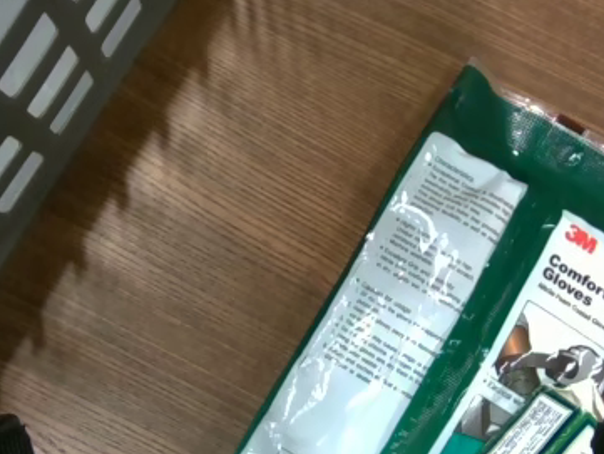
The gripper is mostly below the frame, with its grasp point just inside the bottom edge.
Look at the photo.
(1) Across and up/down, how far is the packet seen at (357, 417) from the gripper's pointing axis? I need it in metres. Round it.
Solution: 0.02 m to the right, 0.09 m down.
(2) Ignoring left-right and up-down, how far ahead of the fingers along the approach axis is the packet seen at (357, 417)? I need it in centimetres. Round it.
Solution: 11 cm.
